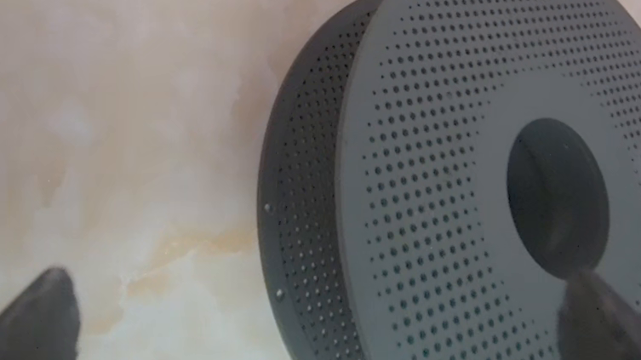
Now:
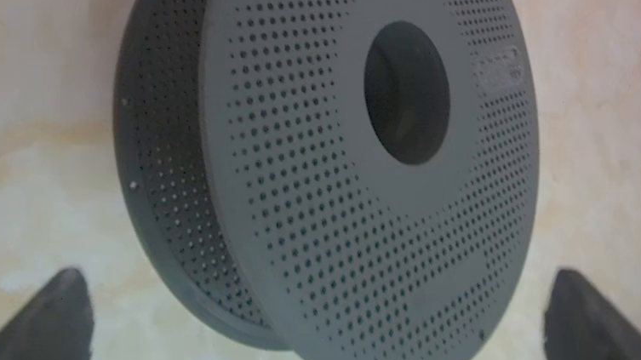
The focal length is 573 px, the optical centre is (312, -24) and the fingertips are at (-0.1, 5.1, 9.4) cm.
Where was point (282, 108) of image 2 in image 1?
[420, 224]
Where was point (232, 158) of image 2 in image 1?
[373, 280]
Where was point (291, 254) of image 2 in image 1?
out of view
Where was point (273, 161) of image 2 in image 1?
[415, 282]
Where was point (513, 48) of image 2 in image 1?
out of view
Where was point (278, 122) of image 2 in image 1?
[417, 240]
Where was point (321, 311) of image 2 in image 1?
out of view
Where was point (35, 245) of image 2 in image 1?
[192, 355]
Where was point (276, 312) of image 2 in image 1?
out of view
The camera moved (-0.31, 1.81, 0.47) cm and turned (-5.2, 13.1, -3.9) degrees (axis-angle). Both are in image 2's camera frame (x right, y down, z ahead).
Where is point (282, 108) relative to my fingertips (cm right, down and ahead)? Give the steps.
Same point in image 1: (420, 224)
Lens distortion: small, but non-square pixels can throw off triangulation
Estimated depth ≈ 19.0 cm
Right of the camera ≈ -1.0 cm
Down from the camera ≈ 4.1 cm
From the fingertips = (right, down, depth) − fingertips = (-1.0, 4.1, 19.0) − (-0.1, 5.1, 9.4) = (-0.9, -1.0, 9.6) cm
Between the fingers? no
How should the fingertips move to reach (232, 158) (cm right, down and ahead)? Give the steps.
Same point in image 1: (373, 280)
Lens distortion: small, but non-square pixels can throw off triangulation
Estimated depth ≈ 17.4 cm
Right of the camera ≈ -2.4 cm
Down from the camera ≈ 5.2 cm
From the fingertips = (right, down, depth) − fingertips = (-2.4, 5.2, 17.4) − (-0.1, 5.1, 9.4) = (-2.3, 0.1, 8.0) cm
Between the fingers? no
